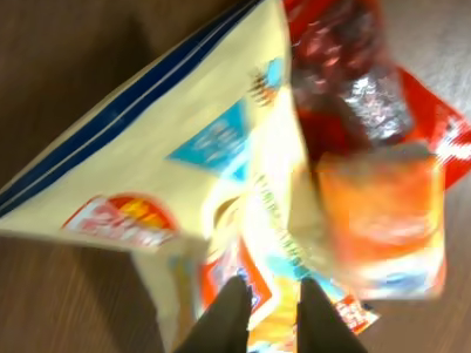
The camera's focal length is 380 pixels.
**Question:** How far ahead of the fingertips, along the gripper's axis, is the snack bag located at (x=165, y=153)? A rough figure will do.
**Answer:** Approximately 5 centimetres

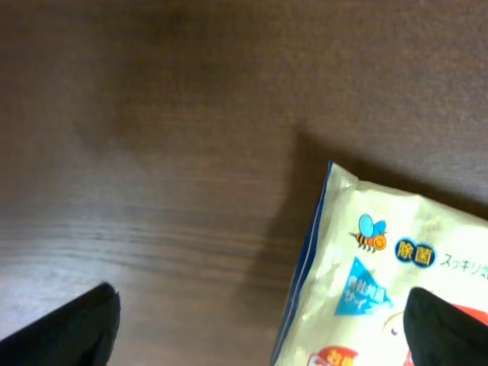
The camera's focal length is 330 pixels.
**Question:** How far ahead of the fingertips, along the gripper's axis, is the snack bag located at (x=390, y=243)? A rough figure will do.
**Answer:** Approximately 7 centimetres

